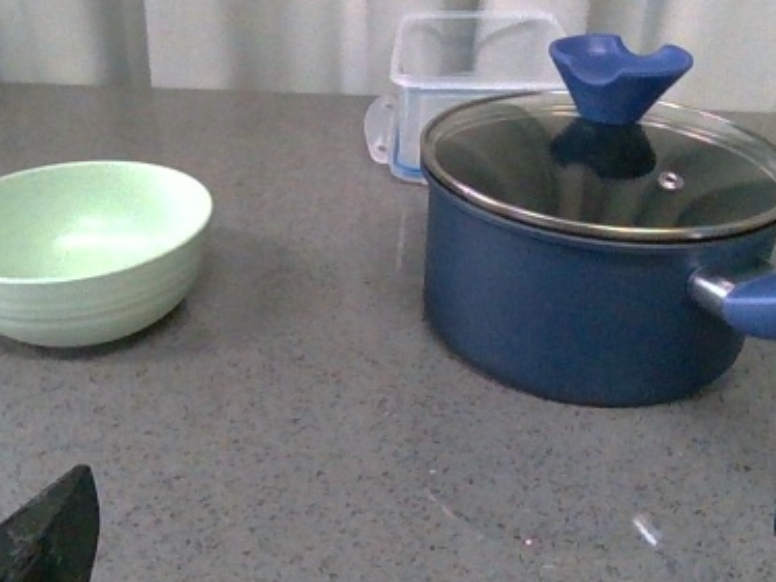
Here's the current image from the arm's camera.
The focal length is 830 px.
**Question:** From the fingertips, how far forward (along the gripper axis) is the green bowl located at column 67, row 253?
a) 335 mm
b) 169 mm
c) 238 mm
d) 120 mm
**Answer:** a) 335 mm

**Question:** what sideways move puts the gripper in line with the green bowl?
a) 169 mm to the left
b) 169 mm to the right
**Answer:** a) 169 mm to the left

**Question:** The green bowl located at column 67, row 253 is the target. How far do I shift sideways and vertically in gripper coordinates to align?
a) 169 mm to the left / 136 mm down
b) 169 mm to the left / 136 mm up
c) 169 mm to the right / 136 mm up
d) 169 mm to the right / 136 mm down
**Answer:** a) 169 mm to the left / 136 mm down

